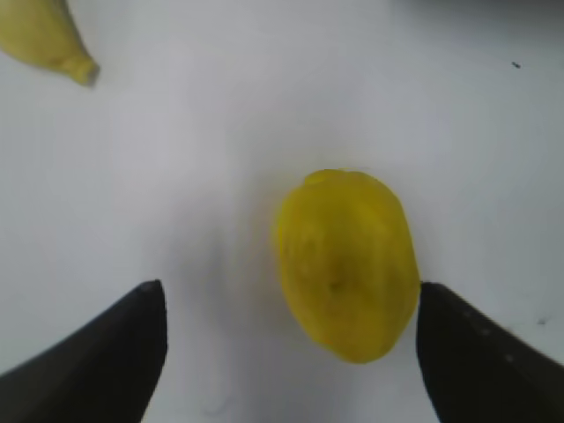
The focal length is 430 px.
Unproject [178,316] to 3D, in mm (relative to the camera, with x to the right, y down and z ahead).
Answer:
(-52, 58, 214)

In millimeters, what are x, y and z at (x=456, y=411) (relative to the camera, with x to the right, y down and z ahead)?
(38, 47, 97)

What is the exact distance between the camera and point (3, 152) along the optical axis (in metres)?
0.198

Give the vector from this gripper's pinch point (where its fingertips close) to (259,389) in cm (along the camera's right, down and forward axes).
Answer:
(-1.5, 6.4, 10.0)

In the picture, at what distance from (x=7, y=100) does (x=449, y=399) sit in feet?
0.680

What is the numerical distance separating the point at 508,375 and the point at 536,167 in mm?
168

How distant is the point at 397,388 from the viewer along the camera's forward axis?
22.1cm

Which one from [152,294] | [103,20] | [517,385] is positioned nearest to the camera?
[517,385]

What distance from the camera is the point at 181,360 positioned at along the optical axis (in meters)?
0.217

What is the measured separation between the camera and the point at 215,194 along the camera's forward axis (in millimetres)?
205

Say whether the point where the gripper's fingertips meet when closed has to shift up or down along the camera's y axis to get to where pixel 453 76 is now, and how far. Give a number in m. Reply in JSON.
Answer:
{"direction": "up", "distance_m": 0.090}

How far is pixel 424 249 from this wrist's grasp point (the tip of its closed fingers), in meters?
0.114

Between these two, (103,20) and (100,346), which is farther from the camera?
(103,20)

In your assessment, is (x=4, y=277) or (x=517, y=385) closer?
(x=517, y=385)

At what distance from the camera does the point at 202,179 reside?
20.4cm

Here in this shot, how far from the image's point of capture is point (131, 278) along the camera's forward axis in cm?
20.9

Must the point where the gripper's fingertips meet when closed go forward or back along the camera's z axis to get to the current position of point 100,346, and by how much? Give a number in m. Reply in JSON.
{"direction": "back", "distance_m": 0.036}

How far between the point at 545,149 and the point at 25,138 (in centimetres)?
24.6

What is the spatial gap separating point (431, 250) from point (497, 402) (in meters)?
0.138

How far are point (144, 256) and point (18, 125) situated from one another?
81 mm

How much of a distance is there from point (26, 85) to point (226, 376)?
0.542 feet

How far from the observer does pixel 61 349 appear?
0.274 ft

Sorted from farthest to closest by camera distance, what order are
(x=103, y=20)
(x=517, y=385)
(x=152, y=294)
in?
(x=103, y=20) > (x=152, y=294) > (x=517, y=385)

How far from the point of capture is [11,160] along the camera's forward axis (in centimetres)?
19.9

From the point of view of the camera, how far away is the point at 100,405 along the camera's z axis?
82 mm

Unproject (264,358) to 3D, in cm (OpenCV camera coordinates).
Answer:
(-1.0, 8.0, 21.8)
